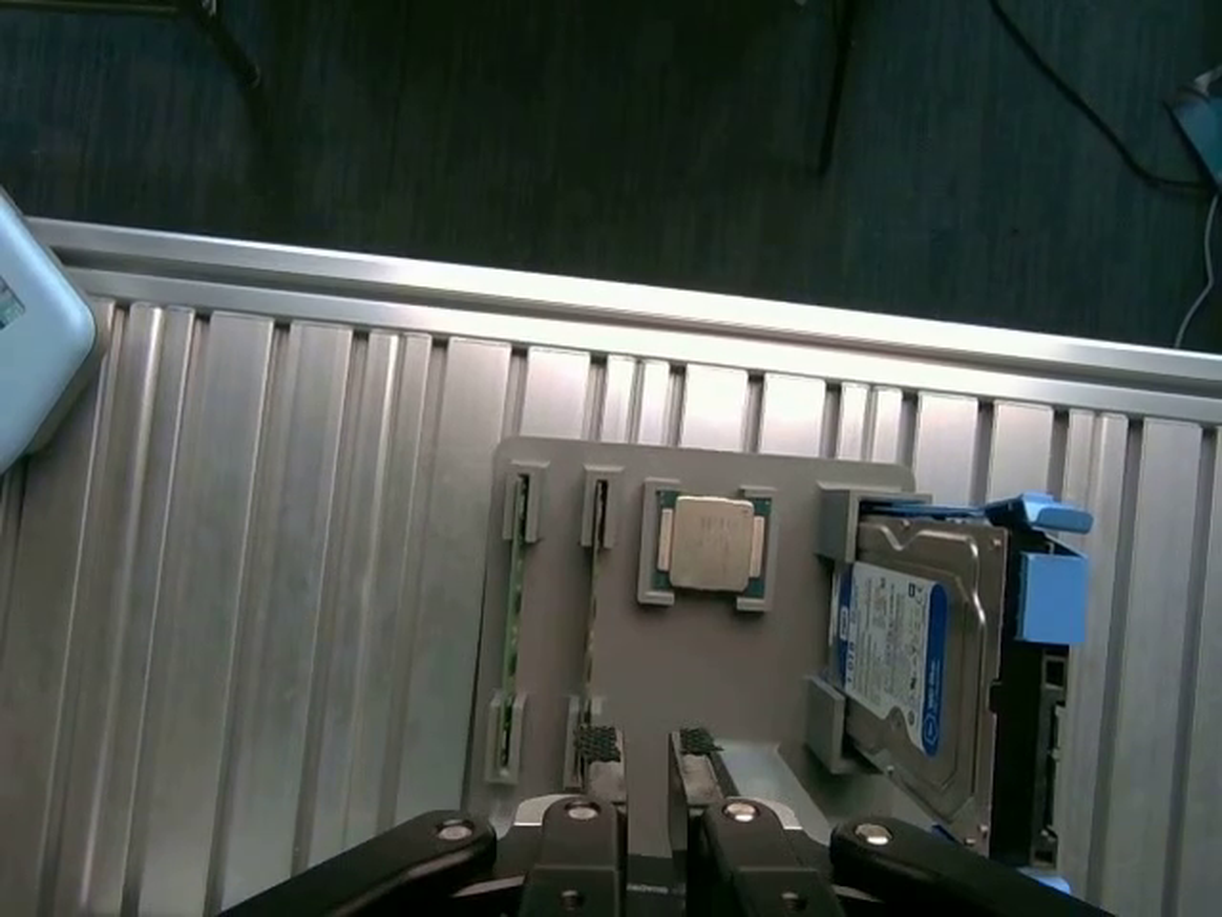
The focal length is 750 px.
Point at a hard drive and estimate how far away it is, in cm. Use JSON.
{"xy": [923, 593], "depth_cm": 27.0}
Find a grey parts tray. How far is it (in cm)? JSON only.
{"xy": [625, 648], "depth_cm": 36.4}
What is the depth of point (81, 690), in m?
0.361
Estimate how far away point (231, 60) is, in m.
1.153
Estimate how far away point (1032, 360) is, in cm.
38.5
